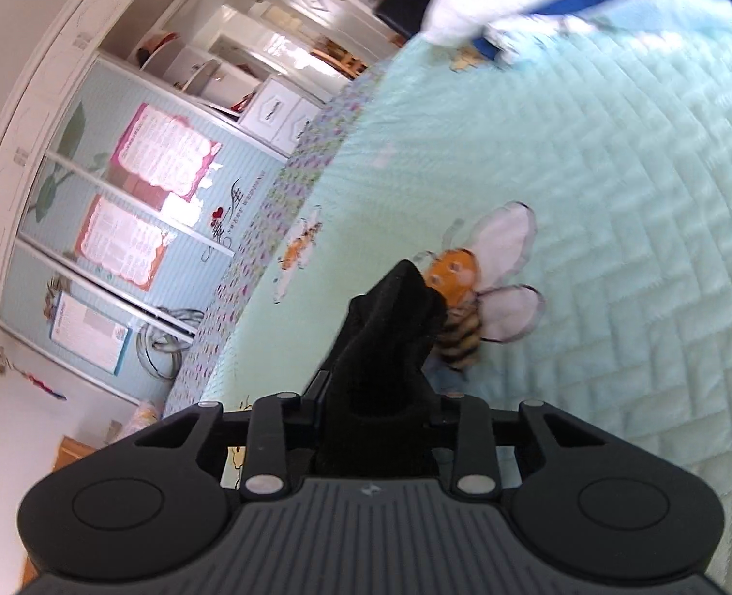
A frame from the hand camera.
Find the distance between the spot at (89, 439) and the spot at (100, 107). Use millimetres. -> 2128 millimetres
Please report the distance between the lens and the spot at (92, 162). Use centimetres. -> 172.3 centimetres
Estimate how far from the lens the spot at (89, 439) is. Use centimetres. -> 171.3 centimetres
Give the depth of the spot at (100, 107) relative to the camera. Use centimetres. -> 161.2 centimetres
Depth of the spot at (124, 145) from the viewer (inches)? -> 69.7 inches
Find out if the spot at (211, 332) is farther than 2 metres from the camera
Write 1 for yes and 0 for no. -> 0
